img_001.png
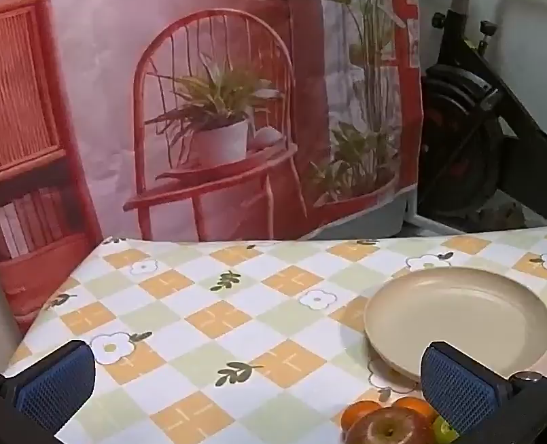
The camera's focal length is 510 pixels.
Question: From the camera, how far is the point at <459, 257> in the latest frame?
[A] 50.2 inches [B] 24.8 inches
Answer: [B] 24.8 inches

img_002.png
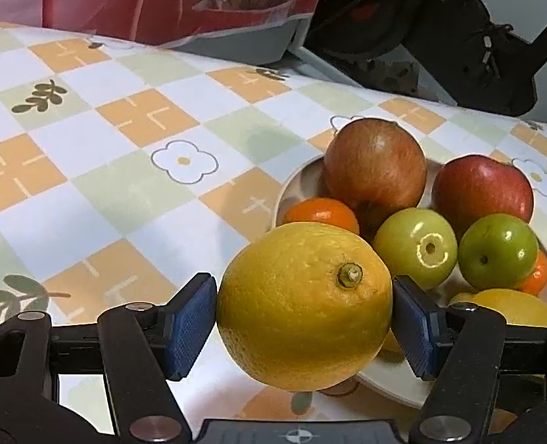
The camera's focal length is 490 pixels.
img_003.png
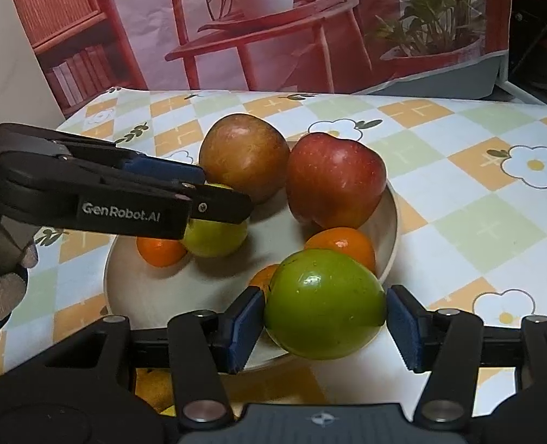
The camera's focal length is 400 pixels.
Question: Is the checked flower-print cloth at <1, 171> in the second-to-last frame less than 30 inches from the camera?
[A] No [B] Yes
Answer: [B] Yes

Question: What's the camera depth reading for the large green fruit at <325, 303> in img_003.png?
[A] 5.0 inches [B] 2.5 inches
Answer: [A] 5.0 inches

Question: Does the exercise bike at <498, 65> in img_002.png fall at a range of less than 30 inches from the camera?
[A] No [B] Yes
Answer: [A] No

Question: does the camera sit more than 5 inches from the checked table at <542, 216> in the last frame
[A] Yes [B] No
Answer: [A] Yes

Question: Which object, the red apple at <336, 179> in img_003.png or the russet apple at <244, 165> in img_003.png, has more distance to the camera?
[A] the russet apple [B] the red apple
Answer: [A] the russet apple

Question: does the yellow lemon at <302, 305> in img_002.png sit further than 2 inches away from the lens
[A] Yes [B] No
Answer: [A] Yes

